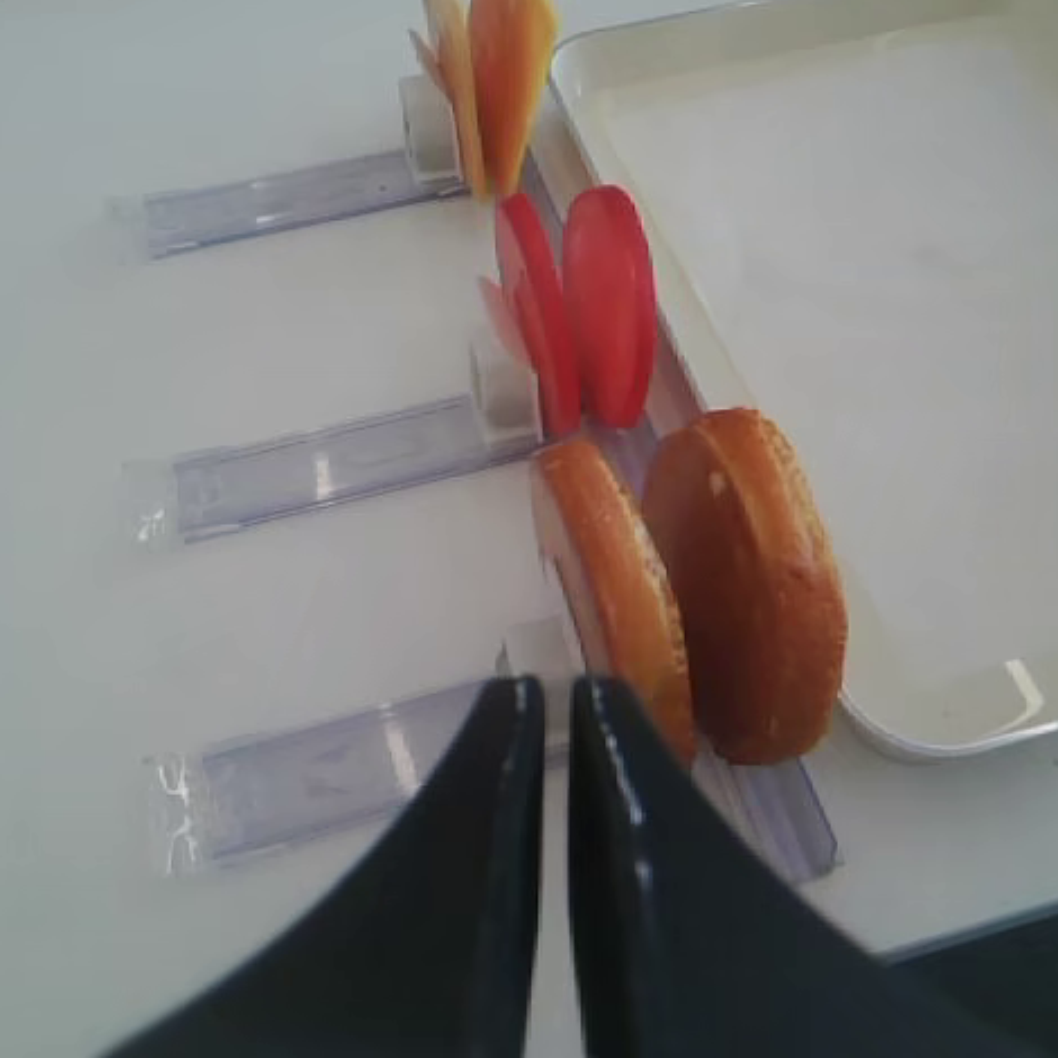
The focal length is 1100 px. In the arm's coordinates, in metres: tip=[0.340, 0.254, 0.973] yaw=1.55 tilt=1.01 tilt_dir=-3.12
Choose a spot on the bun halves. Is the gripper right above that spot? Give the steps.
Bun halves: at (692, 584)
Spot straight below the gripper: (611, 1051)
Offset right in the image ≈ 0.030 m
Offset up in the image ≈ 0.105 m
Image right, in the arm's axes = (cos(yaw), sin(yaw)) = (cos(1.55), sin(1.55)) = (0.021, 1.000)
Image up, in the arm's axes = (-sin(yaw), cos(yaw)) = (-1.000, 0.021)
Move = offset right × image right + offset up × image up = 0.030 × (0.021, 1.000) + 0.105 × (-1.000, 0.021) = (-0.104, 0.032) m
New position = tip + move = (0.340, 0.254) + (-0.104, 0.032) = (0.236, 0.286) m
Distance to move = √((-0.104)² + 0.032²) = 0.109 m
Lined up (within 0.02 m)? 0.109 ≥ 0.02, so no
